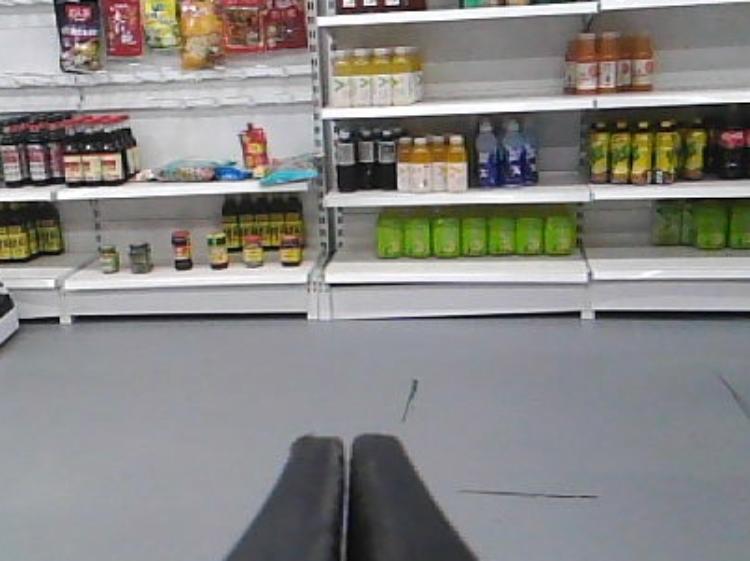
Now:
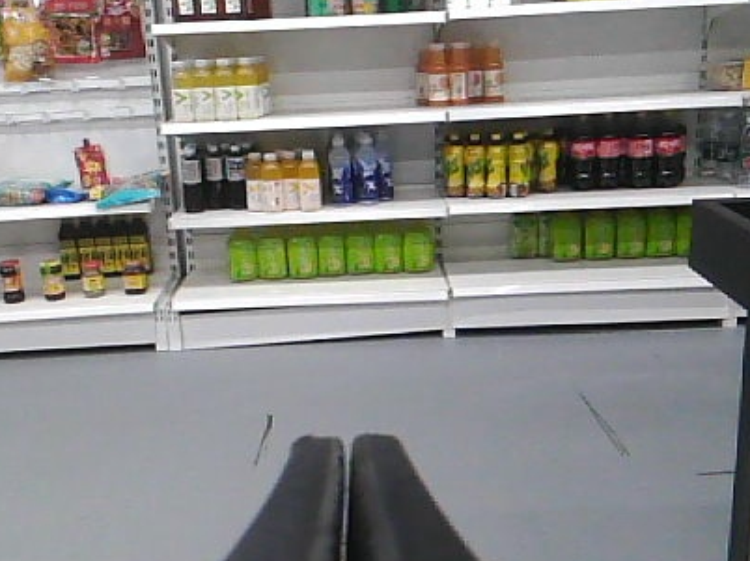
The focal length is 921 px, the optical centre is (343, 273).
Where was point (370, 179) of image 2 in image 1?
[515, 164]
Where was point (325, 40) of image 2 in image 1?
[477, 30]
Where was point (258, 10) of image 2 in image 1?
[415, 2]
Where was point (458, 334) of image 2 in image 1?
[596, 316]
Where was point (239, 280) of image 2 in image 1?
[386, 257]
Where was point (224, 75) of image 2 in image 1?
[381, 63]
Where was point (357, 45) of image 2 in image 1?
[508, 35]
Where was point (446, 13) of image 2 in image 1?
[598, 4]
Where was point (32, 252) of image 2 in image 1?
[199, 225]
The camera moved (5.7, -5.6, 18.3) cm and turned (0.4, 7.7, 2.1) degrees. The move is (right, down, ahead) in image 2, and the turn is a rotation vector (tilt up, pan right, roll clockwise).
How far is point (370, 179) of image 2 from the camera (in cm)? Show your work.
In image 1: (515, 164)
Lens distortion: small
Without the rotation = (515, 164) rotated by (-0.4, -7.7, -2.1) degrees = (385, 168)
Disparity in x = 385 - 370 = 15 px
Pixels from centre = 385 - 343 = 42 px
Depth = (focal length × move right - pixels from centre × move ahead) / disparity = (921 × 5.7 - 42 × 18.3) / 15 = (5249.7 - 768.6) / 15 = 4481.1 / 15 = 298.7 cm
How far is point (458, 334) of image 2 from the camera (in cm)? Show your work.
In image 1: (596, 316)
Lens distortion: small
Without the rotation = (596, 316) rotated by (-0.4, -7.7, -2.1) degrees = (468, 314)
Disparity in y = 314 - 334 = -20 px
Pixels from centre = 314 - 273 = 41 px
Depth = (focal length × move down - pixels from centre × move ahead) / disparity = (921 × (-5.6) - 41 × 18.3) / (-20) = (-5157.6 - 750.3) / (-20) = -5907.9 / (-20) = 295.4 cm
